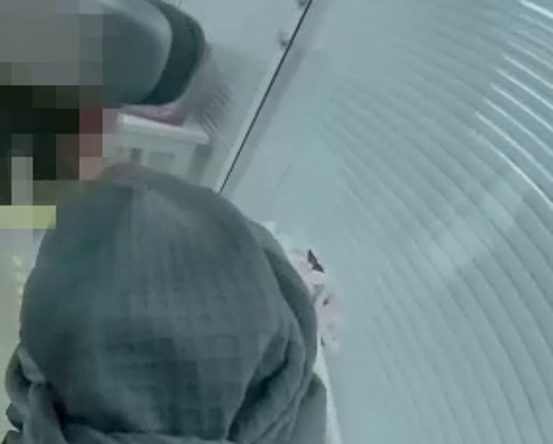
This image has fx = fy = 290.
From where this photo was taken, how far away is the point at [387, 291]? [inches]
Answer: The depth is 17.5 inches.
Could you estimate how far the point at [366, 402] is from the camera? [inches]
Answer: Close to 16.2 inches.
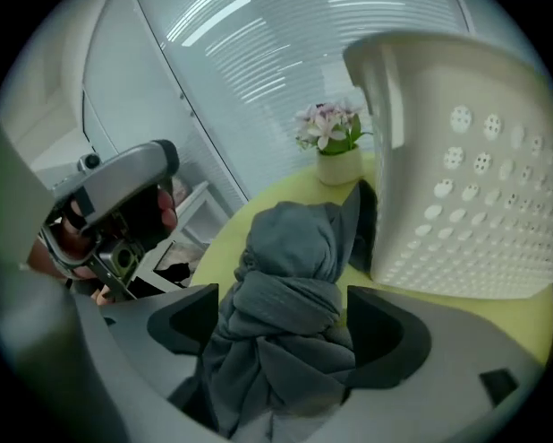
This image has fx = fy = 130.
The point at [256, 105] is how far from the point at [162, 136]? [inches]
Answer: 23.4 inches
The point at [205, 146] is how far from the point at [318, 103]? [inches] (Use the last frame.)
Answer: My estimate is 20.7 inches.
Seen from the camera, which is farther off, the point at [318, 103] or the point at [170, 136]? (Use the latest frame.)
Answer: Probably the point at [170, 136].
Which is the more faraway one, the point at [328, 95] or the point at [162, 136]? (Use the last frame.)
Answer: The point at [162, 136] is further away.
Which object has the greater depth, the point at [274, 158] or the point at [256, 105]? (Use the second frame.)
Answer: the point at [274, 158]
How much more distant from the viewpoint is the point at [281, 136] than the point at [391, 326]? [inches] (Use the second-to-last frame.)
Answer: Depth difference is 11.0 inches.
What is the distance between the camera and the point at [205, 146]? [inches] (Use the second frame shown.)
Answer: Close to 21.9 inches.
